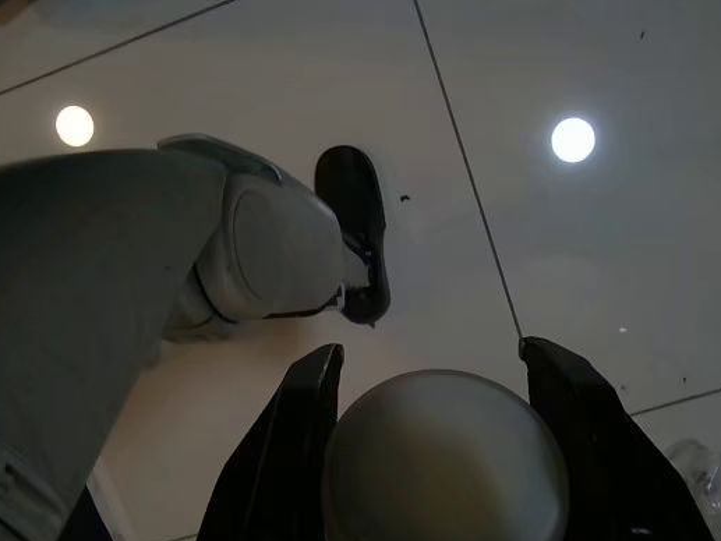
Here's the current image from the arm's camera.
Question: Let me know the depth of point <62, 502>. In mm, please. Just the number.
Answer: 125

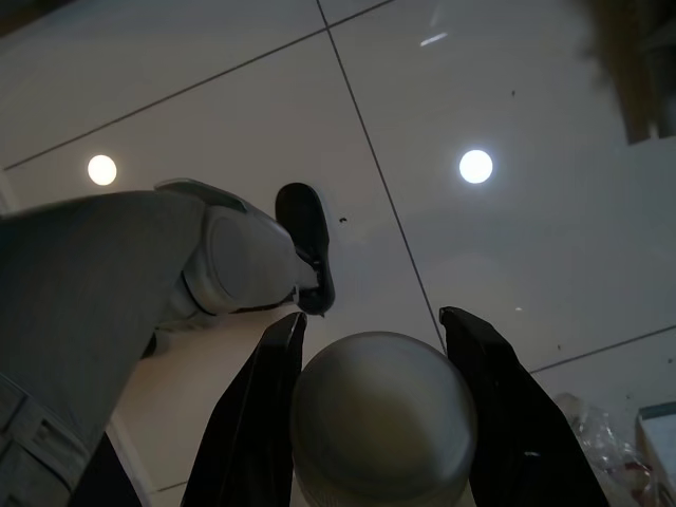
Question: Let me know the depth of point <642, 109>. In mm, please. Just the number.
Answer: 549

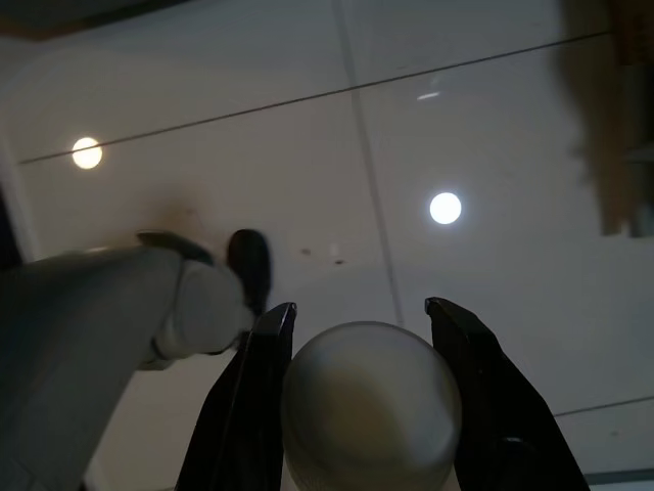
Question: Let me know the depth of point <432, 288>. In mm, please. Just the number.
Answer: 626

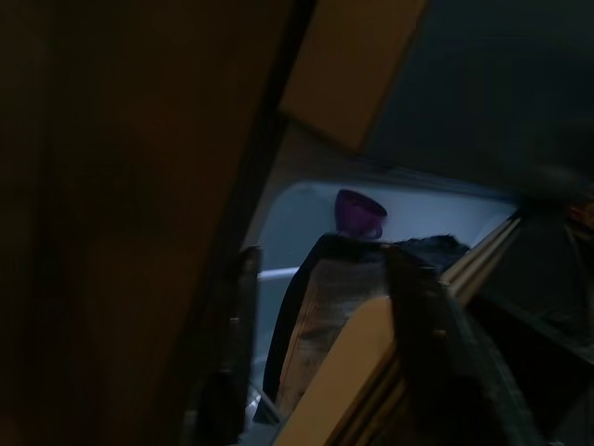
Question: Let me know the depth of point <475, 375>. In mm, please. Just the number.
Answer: 67

